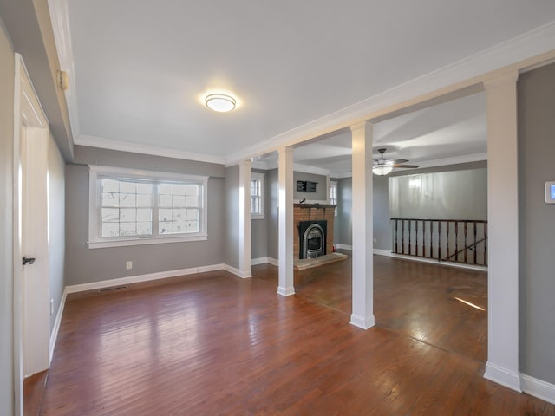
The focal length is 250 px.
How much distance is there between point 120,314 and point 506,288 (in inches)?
159

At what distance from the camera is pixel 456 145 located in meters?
4.63

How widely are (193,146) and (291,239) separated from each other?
2.49 meters

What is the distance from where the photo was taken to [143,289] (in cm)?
412

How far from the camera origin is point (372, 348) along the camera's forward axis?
95.0 inches

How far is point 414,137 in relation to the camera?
13.4 feet

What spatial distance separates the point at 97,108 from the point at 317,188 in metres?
5.63

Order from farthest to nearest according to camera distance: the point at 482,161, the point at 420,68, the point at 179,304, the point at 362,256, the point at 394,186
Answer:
1. the point at 394,186
2. the point at 482,161
3. the point at 179,304
4. the point at 362,256
5. the point at 420,68

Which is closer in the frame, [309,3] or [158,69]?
[309,3]

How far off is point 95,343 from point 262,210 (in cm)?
430

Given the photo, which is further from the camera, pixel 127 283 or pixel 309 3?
pixel 127 283

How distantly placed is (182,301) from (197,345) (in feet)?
4.31

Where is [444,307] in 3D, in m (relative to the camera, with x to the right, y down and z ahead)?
(2.29, 1.36, 3.42)

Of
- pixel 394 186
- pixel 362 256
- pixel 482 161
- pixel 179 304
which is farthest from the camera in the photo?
pixel 394 186

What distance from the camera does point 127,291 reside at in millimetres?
4039

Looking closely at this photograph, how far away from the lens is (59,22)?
4.97ft

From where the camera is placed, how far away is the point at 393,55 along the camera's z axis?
6.30ft

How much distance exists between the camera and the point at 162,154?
4699mm

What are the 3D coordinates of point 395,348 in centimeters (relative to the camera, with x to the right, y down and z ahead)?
(114, 137, 242)

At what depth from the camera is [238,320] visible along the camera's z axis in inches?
120

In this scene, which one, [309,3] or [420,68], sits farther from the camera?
[420,68]

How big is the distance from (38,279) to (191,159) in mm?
3307

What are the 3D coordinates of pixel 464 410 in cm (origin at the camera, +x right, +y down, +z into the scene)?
(125, 136, 167)
